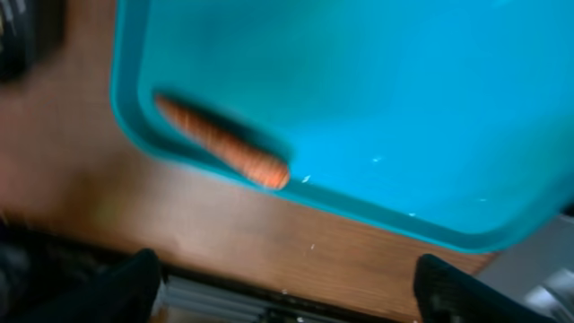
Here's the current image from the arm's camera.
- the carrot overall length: 11.2 centimetres
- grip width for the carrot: 2.1 centimetres
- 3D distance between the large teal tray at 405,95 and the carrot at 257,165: 12.8 centimetres
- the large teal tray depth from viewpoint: 22.8 centimetres
